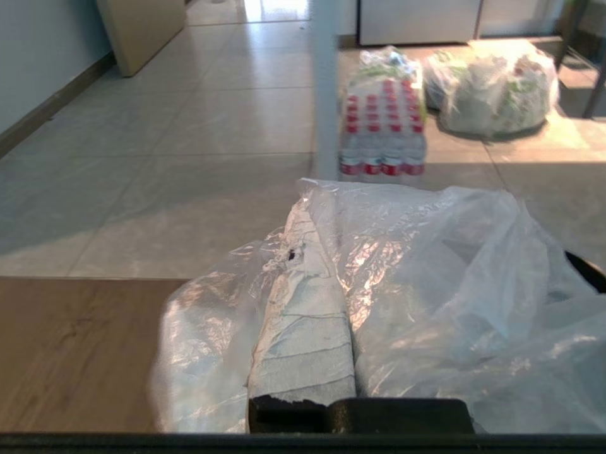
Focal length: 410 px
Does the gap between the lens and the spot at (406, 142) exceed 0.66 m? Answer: Yes.
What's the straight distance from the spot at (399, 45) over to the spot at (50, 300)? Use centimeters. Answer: 212.7 cm.
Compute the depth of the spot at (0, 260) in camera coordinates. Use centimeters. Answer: 110.8 cm.
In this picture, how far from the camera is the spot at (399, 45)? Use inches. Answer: 90.7 in.
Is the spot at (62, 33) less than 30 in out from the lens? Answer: No.
